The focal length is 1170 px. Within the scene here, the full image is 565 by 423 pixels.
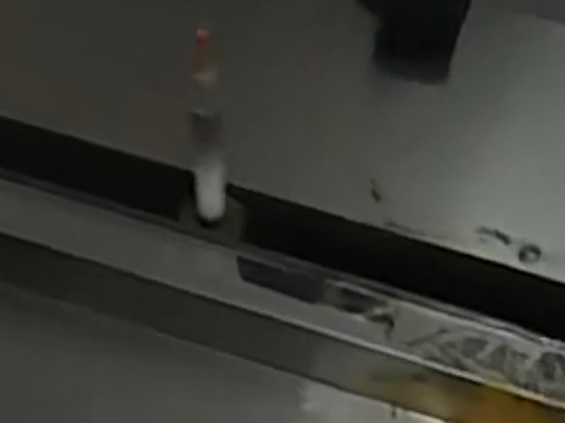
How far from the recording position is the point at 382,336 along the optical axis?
69.4 centimetres

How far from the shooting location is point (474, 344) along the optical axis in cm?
69.1

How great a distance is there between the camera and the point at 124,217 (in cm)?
79.3

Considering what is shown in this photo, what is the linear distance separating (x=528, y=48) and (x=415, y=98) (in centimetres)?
8.7

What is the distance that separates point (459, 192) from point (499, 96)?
0.234 feet

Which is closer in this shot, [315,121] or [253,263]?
[253,263]

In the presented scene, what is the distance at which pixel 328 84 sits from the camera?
0.860 metres

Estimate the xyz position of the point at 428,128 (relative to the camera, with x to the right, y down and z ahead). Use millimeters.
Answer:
(104, -59, 835)

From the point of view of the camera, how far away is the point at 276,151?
0.875m

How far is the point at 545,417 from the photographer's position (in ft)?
2.269

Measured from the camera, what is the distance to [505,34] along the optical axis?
80.5cm

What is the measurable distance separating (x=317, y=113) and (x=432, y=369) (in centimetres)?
24.6

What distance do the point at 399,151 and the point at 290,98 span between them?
0.299 feet

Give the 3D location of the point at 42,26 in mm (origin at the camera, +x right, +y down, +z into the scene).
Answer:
(-178, -138, 869)

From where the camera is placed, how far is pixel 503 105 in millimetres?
808

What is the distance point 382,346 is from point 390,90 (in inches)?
9.01

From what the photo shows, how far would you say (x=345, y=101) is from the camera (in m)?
0.858

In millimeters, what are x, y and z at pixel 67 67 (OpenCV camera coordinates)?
(-161, -108, 878)

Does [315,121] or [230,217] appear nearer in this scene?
[230,217]

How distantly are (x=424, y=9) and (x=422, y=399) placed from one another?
0.253 meters

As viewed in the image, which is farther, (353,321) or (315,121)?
(315,121)
